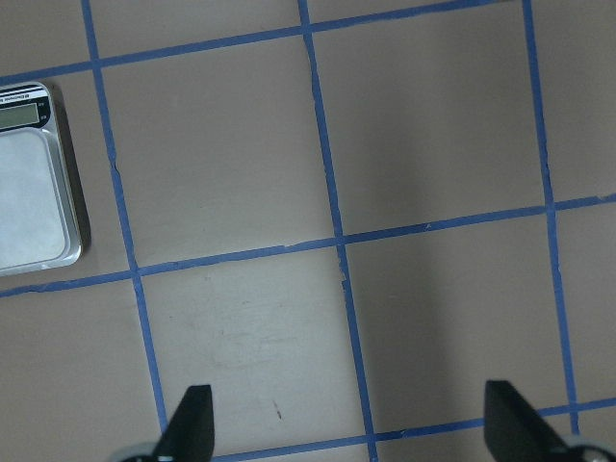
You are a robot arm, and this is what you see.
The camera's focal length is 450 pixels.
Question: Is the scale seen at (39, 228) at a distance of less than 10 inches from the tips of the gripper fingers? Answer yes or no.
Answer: No

